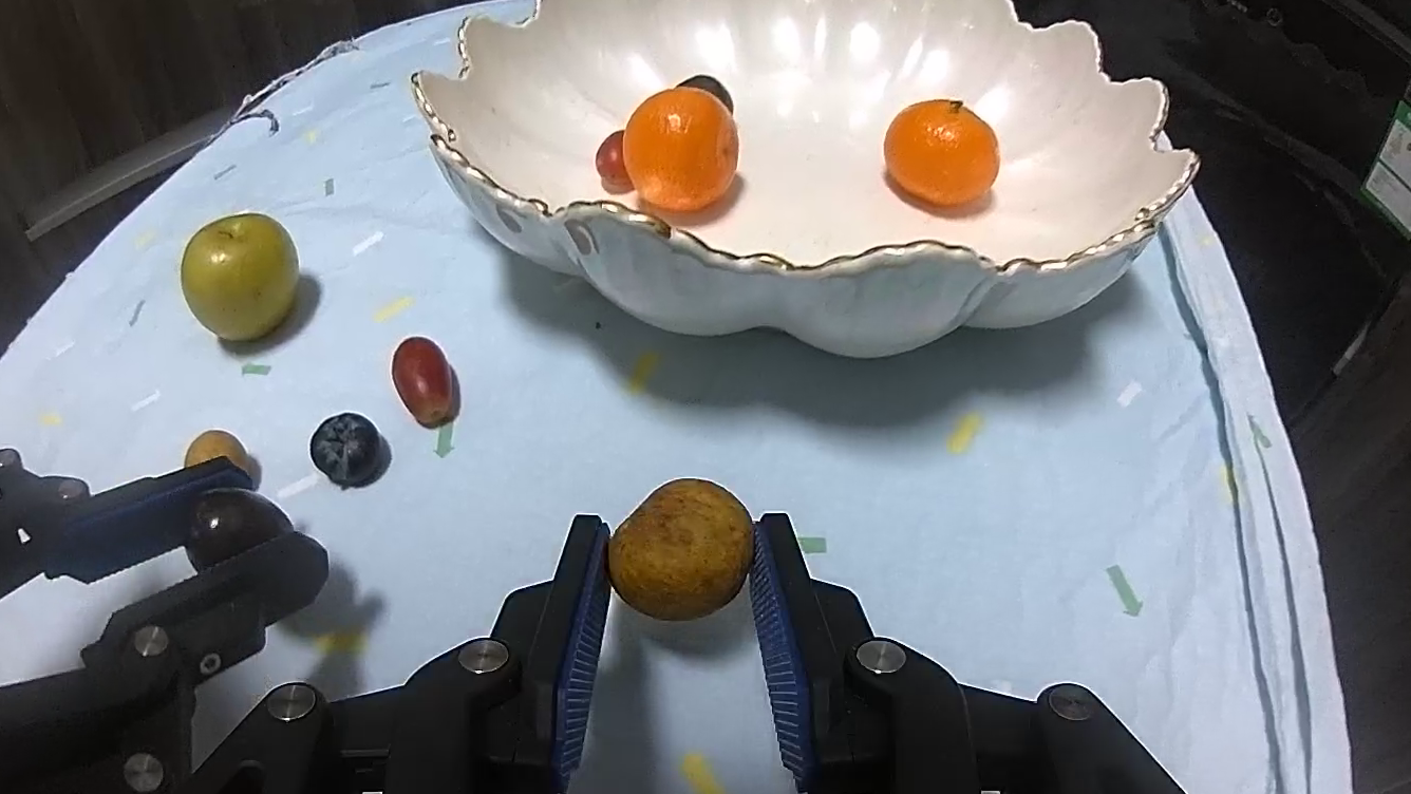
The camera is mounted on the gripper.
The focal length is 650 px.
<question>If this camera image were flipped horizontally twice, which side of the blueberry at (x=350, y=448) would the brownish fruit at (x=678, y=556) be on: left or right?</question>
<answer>right</answer>
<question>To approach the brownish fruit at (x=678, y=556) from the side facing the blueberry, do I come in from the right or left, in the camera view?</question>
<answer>left</answer>
